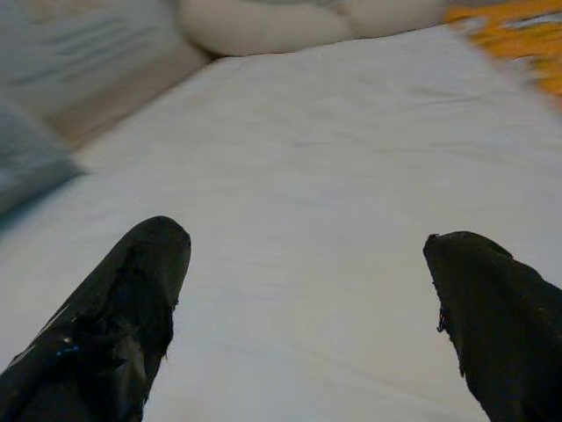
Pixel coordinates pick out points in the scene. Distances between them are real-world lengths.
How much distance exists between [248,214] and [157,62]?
2.177ft

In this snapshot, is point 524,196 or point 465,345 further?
point 524,196

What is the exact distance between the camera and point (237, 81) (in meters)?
0.828

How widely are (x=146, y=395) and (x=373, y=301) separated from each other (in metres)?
0.195

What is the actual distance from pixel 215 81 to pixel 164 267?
84.5 cm

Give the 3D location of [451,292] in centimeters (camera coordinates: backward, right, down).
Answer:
(-9.1, 4.4, 2.2)

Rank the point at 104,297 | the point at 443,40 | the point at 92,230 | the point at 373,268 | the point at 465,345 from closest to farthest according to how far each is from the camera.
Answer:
the point at 104,297 → the point at 465,345 → the point at 373,268 → the point at 92,230 → the point at 443,40

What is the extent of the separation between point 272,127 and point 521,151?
1.087ft

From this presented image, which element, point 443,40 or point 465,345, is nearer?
point 465,345

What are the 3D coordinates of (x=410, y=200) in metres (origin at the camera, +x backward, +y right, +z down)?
(-0.333, 0.121, -0.007)

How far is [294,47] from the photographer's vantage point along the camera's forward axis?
978 millimetres

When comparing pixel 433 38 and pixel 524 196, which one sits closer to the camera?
pixel 524 196

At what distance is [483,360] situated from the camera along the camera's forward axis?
7.7 cm

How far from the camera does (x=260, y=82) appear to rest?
798 millimetres

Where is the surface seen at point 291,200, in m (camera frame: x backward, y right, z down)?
(-0.378, 0.010, -0.008)

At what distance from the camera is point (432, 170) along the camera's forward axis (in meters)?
0.366

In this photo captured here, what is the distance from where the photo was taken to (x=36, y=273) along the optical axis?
36.6 centimetres

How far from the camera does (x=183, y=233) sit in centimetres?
10.4

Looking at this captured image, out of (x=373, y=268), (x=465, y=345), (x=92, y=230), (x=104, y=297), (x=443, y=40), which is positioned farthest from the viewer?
(x=443, y=40)

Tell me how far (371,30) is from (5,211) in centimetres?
90.1

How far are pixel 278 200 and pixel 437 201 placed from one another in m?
0.157

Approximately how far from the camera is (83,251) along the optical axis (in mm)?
383

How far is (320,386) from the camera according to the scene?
0.669 ft
